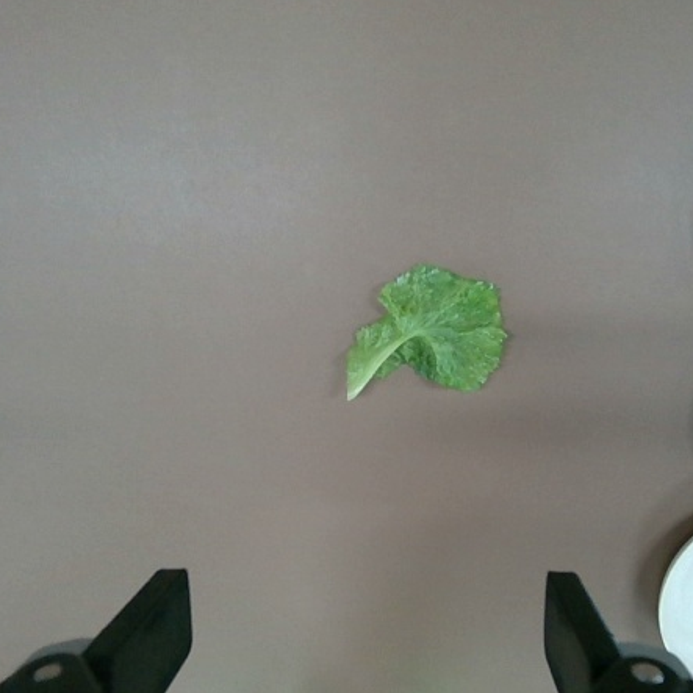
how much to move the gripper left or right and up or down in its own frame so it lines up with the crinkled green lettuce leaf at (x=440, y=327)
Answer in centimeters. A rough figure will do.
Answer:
Right: 4 centimeters / up: 7 centimeters.
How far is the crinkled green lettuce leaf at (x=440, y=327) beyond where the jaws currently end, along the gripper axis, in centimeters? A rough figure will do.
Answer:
43 centimeters.
